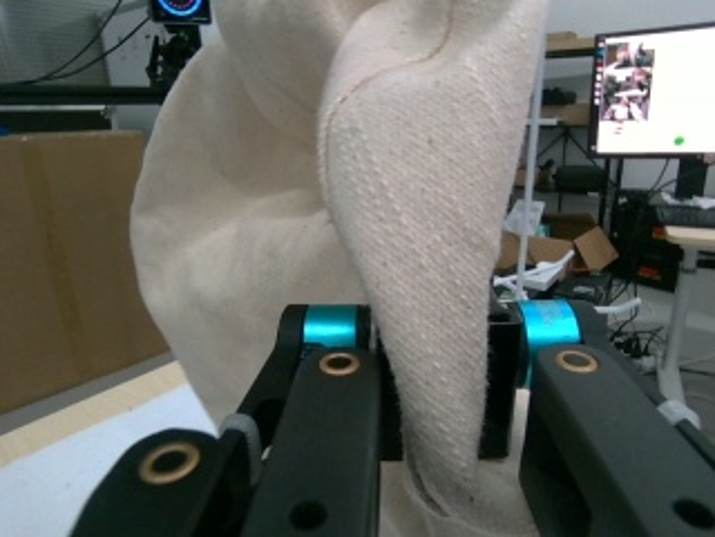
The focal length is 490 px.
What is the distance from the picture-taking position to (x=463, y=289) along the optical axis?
0.247 ft

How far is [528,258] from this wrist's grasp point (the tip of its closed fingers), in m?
2.506

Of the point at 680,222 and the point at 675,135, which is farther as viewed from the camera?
the point at 675,135

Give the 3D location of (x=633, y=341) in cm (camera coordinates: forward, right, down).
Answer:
(186.6, 109.1, 28.7)

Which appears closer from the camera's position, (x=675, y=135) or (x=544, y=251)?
(x=675, y=135)

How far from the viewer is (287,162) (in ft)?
0.559

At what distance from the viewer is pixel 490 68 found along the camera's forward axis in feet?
0.250

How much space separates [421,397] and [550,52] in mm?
3083

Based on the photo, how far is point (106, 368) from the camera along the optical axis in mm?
1961

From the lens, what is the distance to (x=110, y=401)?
59.5cm

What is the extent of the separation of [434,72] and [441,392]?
5.1cm

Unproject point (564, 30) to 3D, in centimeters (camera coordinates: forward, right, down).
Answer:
(278.0, 121.4, -139.7)

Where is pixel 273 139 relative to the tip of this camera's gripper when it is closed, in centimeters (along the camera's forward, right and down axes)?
(5.9, -4.3, -5.1)

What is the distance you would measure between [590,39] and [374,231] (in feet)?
9.980

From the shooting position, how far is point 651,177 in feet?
8.890

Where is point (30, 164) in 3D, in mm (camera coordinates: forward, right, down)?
(1660, -1094, -348)

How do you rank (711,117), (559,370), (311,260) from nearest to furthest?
(559,370)
(311,260)
(711,117)

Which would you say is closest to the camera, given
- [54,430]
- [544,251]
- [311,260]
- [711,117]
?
[311,260]

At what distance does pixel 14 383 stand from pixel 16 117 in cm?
97.1

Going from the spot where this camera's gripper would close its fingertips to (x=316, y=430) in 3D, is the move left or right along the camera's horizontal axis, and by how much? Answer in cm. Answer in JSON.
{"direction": "left", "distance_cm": 1.9}

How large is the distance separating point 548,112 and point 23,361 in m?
2.878

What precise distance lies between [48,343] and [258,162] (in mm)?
1991

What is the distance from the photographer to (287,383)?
0.079 meters

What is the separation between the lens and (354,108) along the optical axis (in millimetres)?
76

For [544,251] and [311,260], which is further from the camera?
[544,251]

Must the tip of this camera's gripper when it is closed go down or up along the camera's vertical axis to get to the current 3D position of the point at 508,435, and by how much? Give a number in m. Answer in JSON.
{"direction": "down", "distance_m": 0.025}

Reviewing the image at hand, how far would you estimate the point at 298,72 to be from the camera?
150mm
